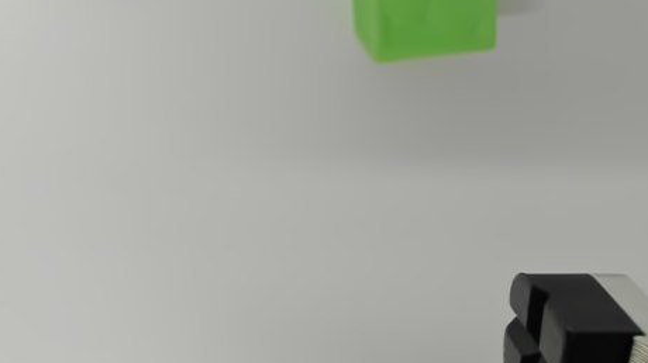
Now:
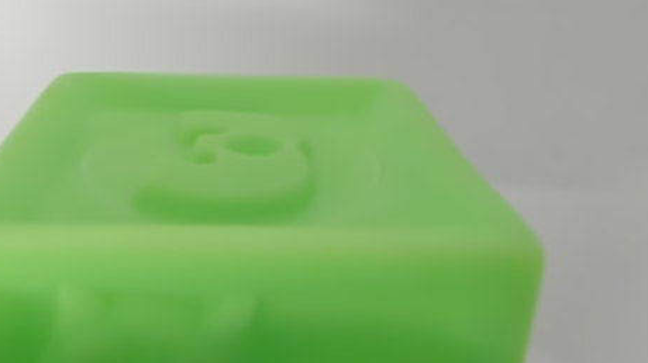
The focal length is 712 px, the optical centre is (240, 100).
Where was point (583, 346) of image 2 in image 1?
[620, 95]
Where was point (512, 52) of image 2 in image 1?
out of view
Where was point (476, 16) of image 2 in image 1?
out of view
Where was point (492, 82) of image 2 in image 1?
out of view
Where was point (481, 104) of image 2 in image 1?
out of view
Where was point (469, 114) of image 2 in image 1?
out of view
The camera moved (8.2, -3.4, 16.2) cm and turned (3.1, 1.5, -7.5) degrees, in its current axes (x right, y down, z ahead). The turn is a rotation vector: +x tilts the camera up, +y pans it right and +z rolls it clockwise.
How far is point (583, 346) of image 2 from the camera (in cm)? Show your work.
Match in image 1: (620, 95)
Lens distortion: small
Corrected for the turn = (620, 95) rotated by (-3.1, -1.5, 7.5) degrees = (592, 181)
Parallax in y = 181 − 346 = -165 px
Pixels from centre = 181 − 100 = 81 px
Depth = (focal length × move down − pixels from centre × move ahead) ÷ parallax = (712 × (-3.4) − 81 × 16.2) ÷ (-165) = (-2420.8 − 1312.2) ÷ (-165) = -3733 ÷ (-165) = 22.6 cm
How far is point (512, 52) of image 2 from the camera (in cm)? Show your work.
Match in image 1: out of view, so can't triangulate
Estimated depth ≈ 19.8 cm
